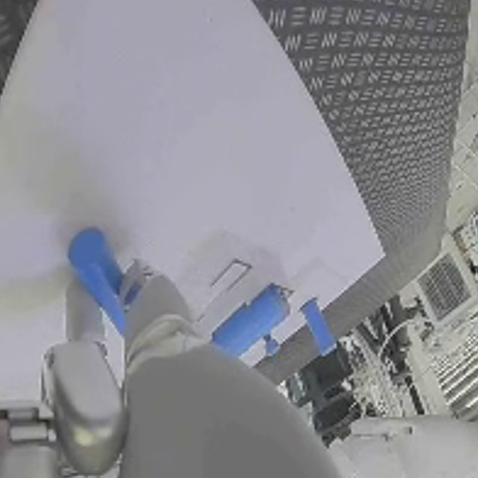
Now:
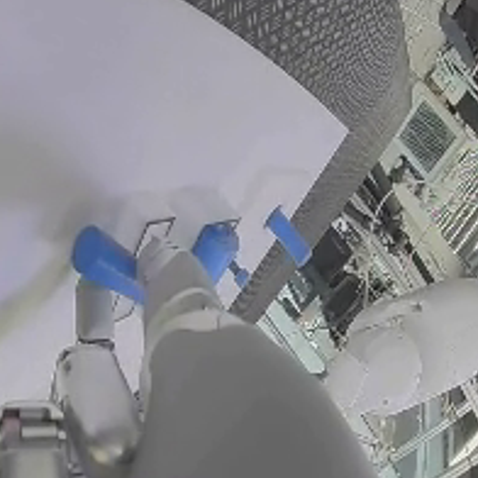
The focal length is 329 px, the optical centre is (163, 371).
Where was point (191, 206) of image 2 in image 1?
[261, 260]
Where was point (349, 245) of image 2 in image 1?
[351, 364]
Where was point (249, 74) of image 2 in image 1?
[334, 174]
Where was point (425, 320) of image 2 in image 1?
[414, 444]
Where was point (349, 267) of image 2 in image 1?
[347, 384]
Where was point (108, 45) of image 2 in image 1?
[264, 106]
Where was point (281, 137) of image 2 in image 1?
[337, 236]
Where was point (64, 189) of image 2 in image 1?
[192, 195]
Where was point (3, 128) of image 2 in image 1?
[181, 123]
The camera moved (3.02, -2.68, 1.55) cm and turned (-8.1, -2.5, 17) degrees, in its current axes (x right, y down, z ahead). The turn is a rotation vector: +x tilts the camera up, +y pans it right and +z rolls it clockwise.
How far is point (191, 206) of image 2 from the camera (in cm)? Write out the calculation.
Match in image 1: (261, 260)
Lens distortion: too large to triangulate
Depth by eye ≈ 16.3 cm
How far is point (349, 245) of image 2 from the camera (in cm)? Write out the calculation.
Match in image 1: (351, 364)
Lens distortion: too large to triangulate
Depth by eye ≈ 150.4 cm
